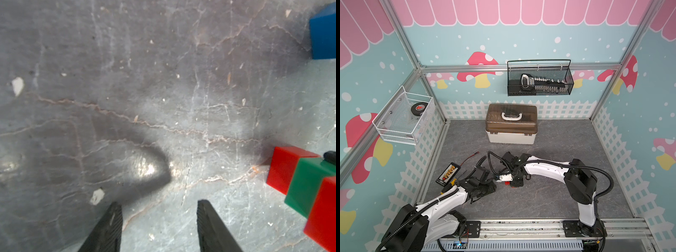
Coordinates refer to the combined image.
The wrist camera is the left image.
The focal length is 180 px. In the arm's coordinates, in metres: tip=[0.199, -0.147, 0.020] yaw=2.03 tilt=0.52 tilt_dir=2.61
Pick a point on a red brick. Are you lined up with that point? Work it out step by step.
Red brick: pixel (286, 170)
Spot straight below the gripper: (150, 200)
Offset right in the image ≈ 0.109 m
Offset up in the image ≈ 0.000 m
Image right, in the arm's axes = (cos(yaw), sin(yaw)) = (cos(2.03), sin(2.03)) = (-0.443, 0.896)
Image up, in the arm's axes = (-sin(yaw), cos(yaw)) = (-0.896, -0.443)
Move = offset right × image right + offset up × image up = 0.109 × (-0.443, 0.896) + 0.000 × (-0.896, -0.443) = (-0.048, 0.098) m
New position = tip + move = (0.199, -0.147) + (-0.048, 0.098) = (0.151, -0.049) m
Distance to move = √((-0.048)² + 0.098²) = 0.109 m
Lined up (within 0.02 m)? 0.109 ≥ 0.02, so no
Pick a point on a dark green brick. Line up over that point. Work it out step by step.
Dark green brick: pixel (307, 185)
Spot straight below the gripper: (150, 200)
Offset right in the image ≈ 0.098 m
Offset up in the image ≈ 0.000 m
Image right, in the arm's axes = (cos(yaw), sin(yaw)) = (cos(2.03), sin(2.03)) = (-0.443, 0.896)
Image up, in the arm's axes = (-sin(yaw), cos(yaw)) = (-0.896, -0.443)
Move = offset right × image right + offset up × image up = 0.098 × (-0.443, 0.896) + 0.000 × (-0.896, -0.443) = (-0.043, 0.088) m
New position = tip + move = (0.199, -0.147) + (-0.043, 0.088) = (0.156, -0.059) m
Distance to move = √((-0.043)² + 0.088²) = 0.098 m
Lined up already (within 0.02 m)? 0.098 ≥ 0.02, so no
